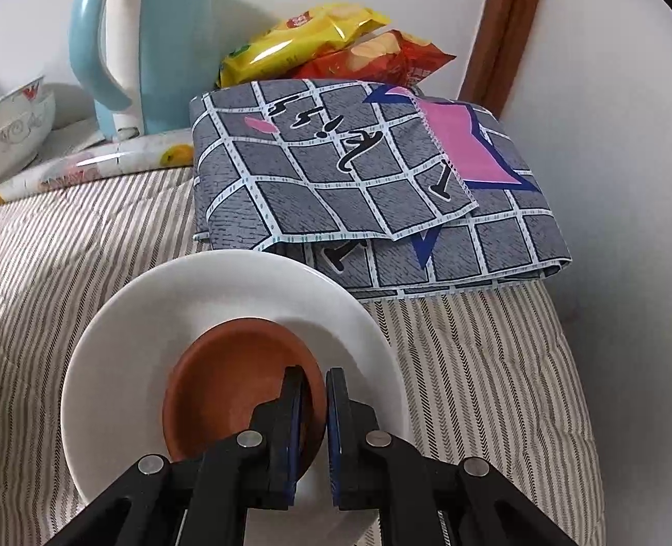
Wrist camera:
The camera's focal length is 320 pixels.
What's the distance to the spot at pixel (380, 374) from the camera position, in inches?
about 4.2 inches

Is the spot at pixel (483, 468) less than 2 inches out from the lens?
no

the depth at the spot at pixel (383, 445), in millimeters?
about 73 millimeters

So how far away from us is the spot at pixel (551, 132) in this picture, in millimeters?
about 308 millimeters

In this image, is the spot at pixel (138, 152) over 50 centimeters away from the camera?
no

